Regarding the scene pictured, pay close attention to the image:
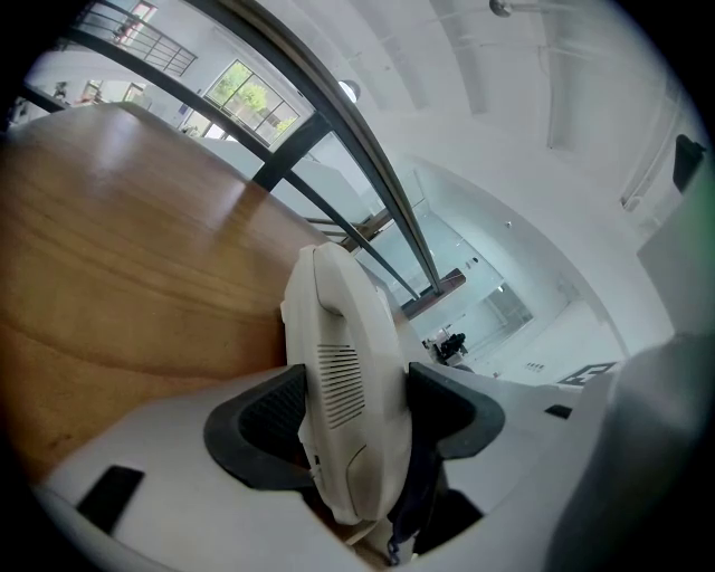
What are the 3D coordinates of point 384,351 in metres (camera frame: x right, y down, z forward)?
(0.017, 0.043, 0.107)

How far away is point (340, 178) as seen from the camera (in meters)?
2.089

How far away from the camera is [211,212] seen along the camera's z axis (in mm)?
160

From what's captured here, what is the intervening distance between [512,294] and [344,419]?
4977 millimetres

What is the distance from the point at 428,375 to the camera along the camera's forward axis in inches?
2.78

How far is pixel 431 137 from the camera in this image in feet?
8.590

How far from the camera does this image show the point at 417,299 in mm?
1610

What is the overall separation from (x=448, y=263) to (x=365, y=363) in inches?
183.09

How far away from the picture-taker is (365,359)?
0.317ft

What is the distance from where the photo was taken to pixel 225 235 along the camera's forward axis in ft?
0.542

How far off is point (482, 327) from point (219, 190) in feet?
15.745

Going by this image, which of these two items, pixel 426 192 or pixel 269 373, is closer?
pixel 269 373

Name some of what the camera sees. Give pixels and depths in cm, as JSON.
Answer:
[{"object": "cream handset", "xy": [341, 359], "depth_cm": 11.5}]

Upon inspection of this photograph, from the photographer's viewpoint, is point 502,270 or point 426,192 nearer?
point 502,270

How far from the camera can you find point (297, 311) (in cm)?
13.7

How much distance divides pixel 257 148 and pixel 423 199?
516.4cm

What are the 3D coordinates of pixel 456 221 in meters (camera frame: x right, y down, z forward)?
(2.687, -1.794, 4.104)

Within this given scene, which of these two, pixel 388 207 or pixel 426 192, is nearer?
pixel 388 207
